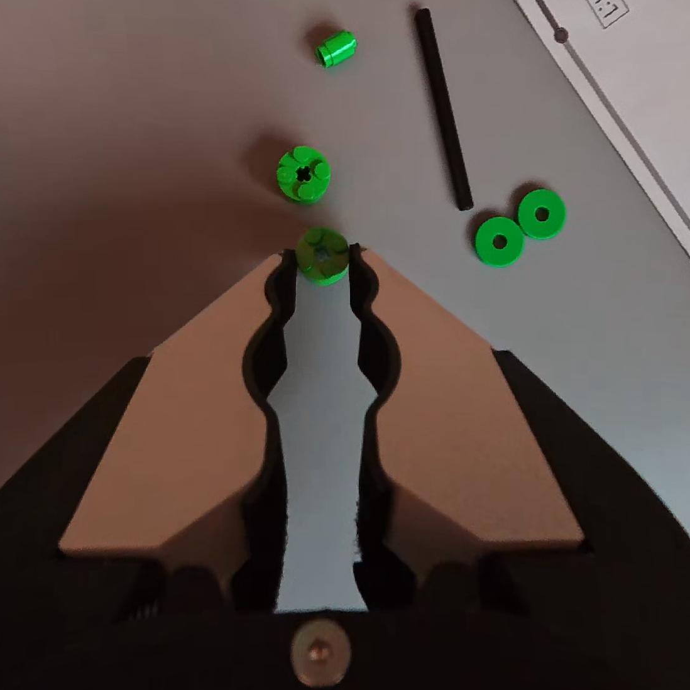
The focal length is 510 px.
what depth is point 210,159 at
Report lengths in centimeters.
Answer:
Roughly 15.1cm from the viewpoint.
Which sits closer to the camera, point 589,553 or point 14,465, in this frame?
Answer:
point 589,553
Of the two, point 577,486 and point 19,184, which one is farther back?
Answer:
The farther one is point 19,184.
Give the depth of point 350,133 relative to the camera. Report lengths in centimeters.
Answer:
15.4cm.
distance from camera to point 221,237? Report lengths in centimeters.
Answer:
Point 221,237 sits about 15.4cm away.
